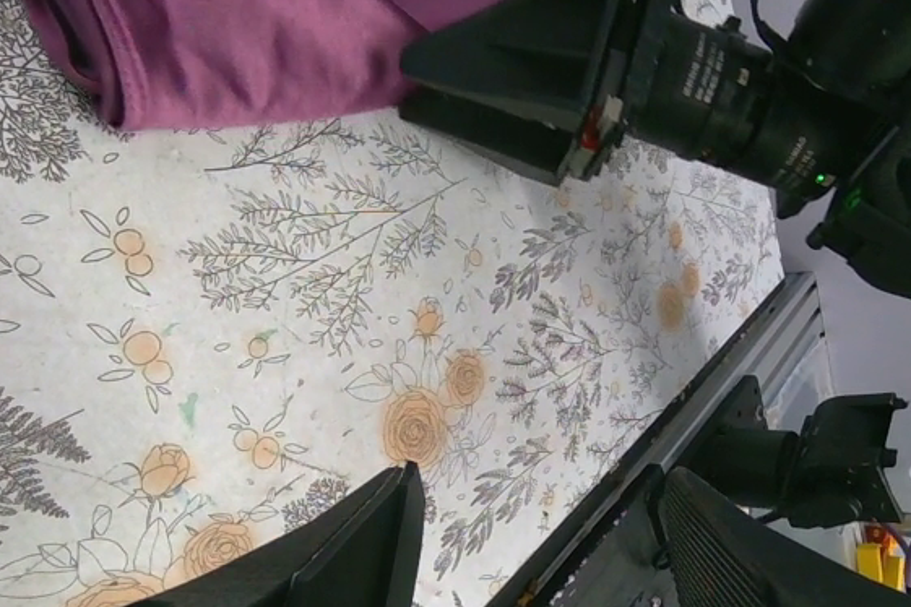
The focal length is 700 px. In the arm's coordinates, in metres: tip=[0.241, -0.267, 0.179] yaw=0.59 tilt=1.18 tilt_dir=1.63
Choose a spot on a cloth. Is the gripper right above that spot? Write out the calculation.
Cloth: pixel (184, 59)
Going straight down, the gripper lands at: (185, 451)
Error right in the image ≈ -0.016 m
Error up in the image ≈ 0.133 m
Image right, in the arm's axes = (cos(yaw), sin(yaw)) = (cos(0.59), sin(0.59)) = (0.831, 0.556)
Image up, in the arm's axes = (-sin(yaw), cos(yaw)) = (-0.556, 0.831)
Move = error right × image right + error up × image up = -0.016 × (0.831, 0.556) + 0.133 × (-0.556, 0.831) = (-0.087, 0.102) m
Goal = tip + move = (0.241, -0.267) + (-0.087, 0.102) = (0.154, -0.165) m
Length of the move = √((-0.087)² + 0.102²) = 0.134 m
Lined up (within 0.02 m)? 0.134 ≥ 0.02, so no
